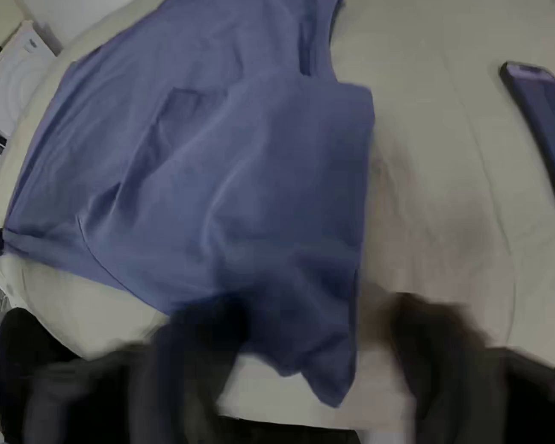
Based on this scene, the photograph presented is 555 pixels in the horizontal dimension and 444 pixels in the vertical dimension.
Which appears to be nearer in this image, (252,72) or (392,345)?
(392,345)

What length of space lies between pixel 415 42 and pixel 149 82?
0.280 m

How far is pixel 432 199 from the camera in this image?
0.377 feet

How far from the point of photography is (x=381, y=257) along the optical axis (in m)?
0.116

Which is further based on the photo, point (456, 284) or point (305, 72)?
point (305, 72)

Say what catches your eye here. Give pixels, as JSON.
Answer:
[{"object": "shirt", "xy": [199, 124]}]

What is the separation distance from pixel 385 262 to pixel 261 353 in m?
0.081

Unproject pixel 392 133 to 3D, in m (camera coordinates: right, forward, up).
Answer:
(0.071, 0.132, 0.055)

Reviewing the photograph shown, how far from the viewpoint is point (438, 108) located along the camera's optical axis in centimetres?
12.7

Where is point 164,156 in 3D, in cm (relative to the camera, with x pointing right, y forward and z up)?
(-8.4, 16.3, 4.4)

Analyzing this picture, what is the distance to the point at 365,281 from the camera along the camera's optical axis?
0.116 meters

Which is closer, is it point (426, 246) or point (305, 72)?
point (426, 246)

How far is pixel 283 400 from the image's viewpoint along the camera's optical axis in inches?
4.48

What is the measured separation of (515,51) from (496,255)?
8.55 inches

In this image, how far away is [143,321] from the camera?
146mm

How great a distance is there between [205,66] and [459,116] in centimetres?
22.7

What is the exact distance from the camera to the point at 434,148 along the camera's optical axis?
0.399 feet

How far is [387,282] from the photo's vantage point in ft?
0.368
